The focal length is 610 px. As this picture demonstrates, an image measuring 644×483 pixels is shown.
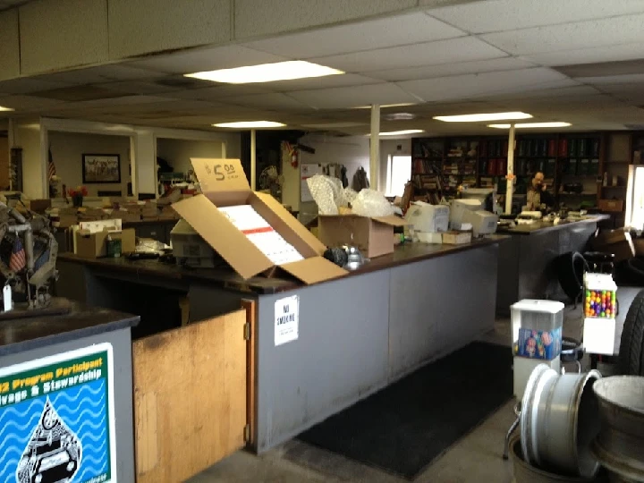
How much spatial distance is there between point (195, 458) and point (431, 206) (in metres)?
3.12

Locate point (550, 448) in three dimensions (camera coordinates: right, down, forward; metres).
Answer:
(0.73, 0.67, 1.95)

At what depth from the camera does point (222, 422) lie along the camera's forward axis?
10.0 feet

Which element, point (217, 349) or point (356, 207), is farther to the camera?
point (356, 207)

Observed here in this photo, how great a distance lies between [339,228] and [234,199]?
0.83 metres

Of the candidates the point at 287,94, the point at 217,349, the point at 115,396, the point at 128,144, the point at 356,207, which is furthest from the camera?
the point at 128,144

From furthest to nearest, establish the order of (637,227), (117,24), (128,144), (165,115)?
(128,144) → (637,227) → (165,115) → (117,24)

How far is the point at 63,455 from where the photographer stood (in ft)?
7.25

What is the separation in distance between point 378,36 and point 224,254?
4.53ft

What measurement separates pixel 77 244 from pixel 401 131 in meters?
6.80

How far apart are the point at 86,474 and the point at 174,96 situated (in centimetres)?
388

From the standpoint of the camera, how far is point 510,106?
614 centimetres

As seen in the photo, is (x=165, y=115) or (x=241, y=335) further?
(x=165, y=115)

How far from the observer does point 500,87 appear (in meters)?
4.74

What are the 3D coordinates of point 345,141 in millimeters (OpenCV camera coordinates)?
(453, -1907, 11594)

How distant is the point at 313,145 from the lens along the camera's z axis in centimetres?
1089

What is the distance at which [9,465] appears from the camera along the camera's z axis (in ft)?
6.80

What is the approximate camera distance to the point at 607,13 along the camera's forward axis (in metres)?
2.61

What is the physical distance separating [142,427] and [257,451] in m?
0.81

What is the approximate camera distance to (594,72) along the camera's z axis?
4.07 m

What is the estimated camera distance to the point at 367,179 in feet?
39.9

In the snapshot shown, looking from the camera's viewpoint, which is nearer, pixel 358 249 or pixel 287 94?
pixel 358 249

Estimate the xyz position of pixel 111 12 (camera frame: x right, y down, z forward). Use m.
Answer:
(-1.25, -1.36, 3.60)
